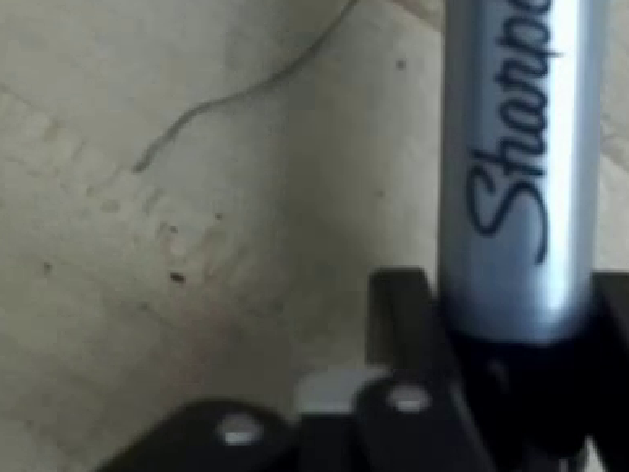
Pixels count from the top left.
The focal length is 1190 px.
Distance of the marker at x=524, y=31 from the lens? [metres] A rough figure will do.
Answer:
0.15 m
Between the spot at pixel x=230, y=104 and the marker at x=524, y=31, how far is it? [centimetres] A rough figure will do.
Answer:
6 cm
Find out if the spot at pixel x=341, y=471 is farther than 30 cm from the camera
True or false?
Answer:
False
